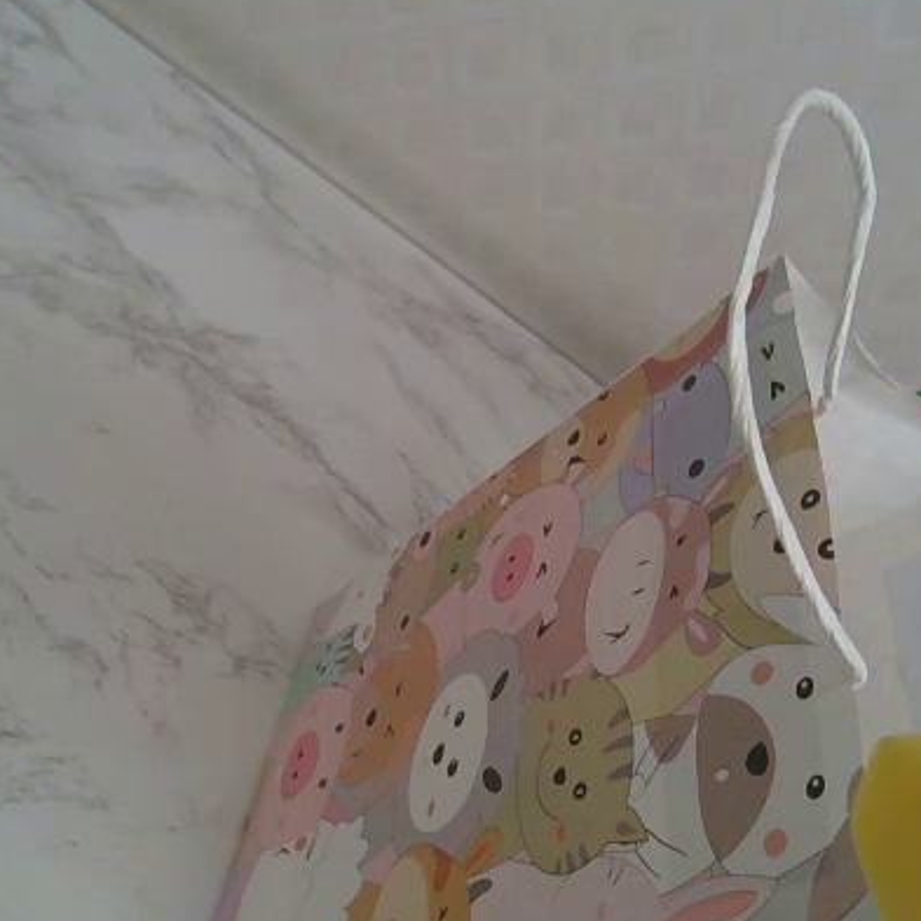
Prompt: Along the approach direction, how far must the gripper still advance to reach the bag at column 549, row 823, in cm?
Response: 8.8

Prompt: How much do I need to move up or down, in my own frame, to center the gripper on the bag, in cm? Use signs: + is up.
Response: -10.8

Prompt: What lateral correction lines the TCP up with the bag, in cm? Count right as positive.
Response: 3.7

